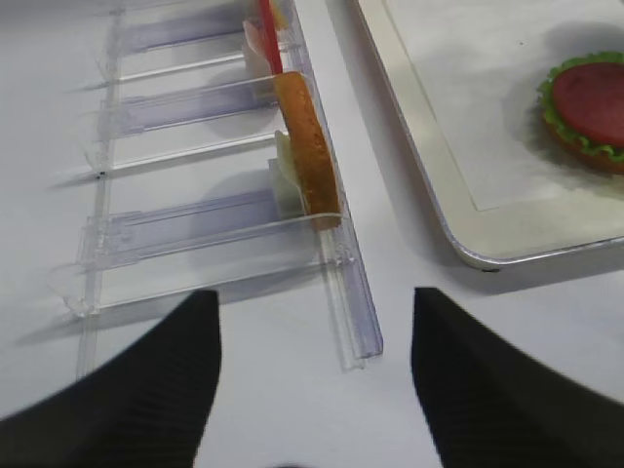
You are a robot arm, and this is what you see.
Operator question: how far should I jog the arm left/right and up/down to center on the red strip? left by 31 millimetres and up by 53 millimetres
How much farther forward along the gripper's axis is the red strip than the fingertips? 294 millimetres
